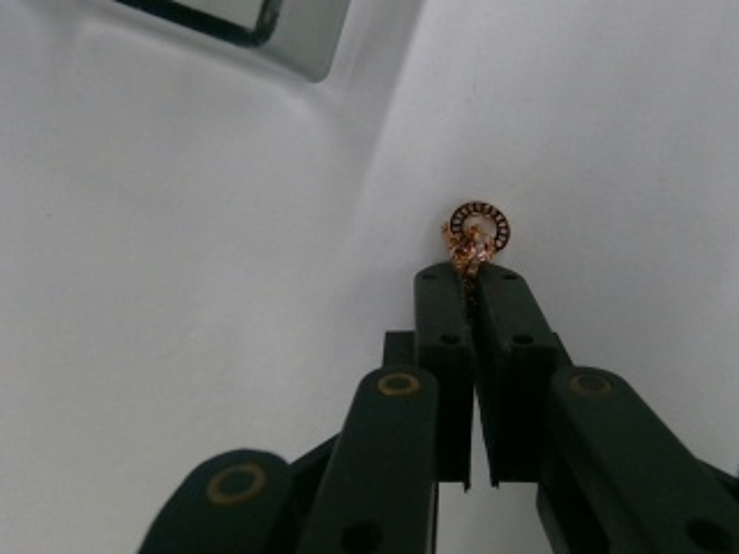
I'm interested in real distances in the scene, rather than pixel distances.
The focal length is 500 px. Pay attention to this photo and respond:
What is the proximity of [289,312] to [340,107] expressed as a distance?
0.04 metres

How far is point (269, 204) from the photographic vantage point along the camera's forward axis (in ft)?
0.35

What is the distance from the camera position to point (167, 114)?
4.16 inches

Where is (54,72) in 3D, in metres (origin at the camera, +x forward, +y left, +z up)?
(0.107, 0.063, 0.041)

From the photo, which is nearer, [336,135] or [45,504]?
[336,135]

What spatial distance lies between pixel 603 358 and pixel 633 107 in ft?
0.17

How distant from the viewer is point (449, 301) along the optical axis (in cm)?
8.2

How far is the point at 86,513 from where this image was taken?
0.13 meters

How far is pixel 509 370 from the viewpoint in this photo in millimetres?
72

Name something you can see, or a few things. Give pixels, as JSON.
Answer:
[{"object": "small gold ring-shaped charm", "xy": [479, 229]}, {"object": "clear box", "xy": [271, 24]}]

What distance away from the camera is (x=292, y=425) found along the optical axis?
0.12 meters

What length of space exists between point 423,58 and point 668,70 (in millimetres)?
47

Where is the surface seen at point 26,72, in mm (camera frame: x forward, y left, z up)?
(108, 69, 41)

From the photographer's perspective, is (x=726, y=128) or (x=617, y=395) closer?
(x=617, y=395)

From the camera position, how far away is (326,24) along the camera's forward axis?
82mm

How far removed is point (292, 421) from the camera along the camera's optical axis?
0.392ft

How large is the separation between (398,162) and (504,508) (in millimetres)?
85

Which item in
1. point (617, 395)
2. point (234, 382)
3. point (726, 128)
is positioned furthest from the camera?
point (234, 382)
